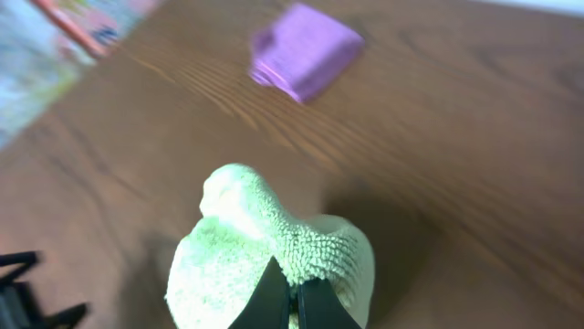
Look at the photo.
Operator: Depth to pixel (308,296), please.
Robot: 6.7 cm
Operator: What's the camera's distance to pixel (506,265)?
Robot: 27.8 cm
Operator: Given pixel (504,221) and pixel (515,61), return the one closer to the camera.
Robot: pixel (504,221)
